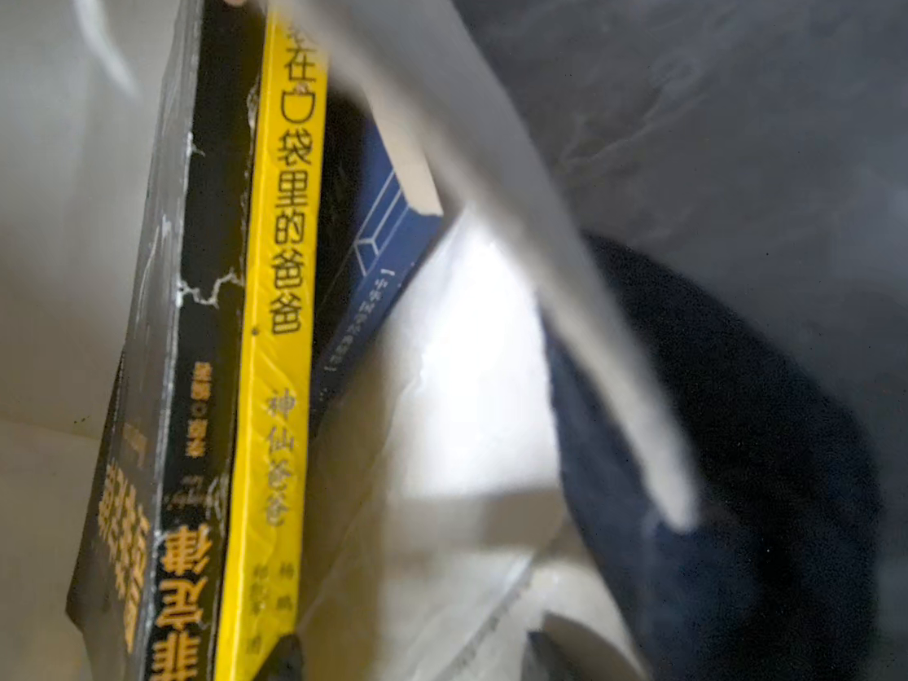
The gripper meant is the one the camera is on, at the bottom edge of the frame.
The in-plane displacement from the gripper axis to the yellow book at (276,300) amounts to 0.024 metres left and 0.049 metres up.
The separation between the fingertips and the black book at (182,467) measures 0.051 metres.
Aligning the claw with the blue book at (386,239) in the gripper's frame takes 0.003 metres left and 0.058 metres up.
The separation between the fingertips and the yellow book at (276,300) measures 0.066 metres.
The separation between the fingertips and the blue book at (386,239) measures 0.073 metres.
